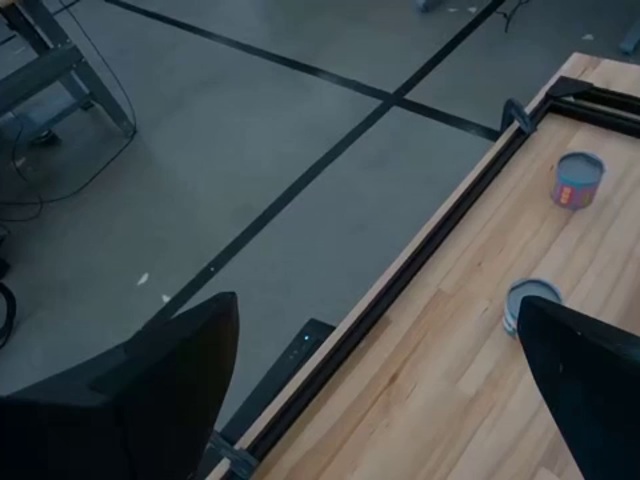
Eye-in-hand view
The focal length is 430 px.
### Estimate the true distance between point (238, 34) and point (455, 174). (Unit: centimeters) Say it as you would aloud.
Two hundred ten centimetres.

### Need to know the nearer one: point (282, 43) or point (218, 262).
Point (218, 262).

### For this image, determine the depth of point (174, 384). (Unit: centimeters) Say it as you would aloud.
Seven centimetres.

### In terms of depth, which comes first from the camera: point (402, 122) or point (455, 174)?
Point (455, 174).

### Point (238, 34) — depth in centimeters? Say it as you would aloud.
Three hundred thirteen centimetres.

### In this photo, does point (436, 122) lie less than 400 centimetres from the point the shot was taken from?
Yes.

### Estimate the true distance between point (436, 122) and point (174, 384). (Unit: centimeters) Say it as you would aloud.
Two hundred twenty centimetres.

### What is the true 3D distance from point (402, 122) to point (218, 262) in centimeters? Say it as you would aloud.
One hundred thirteen centimetres.

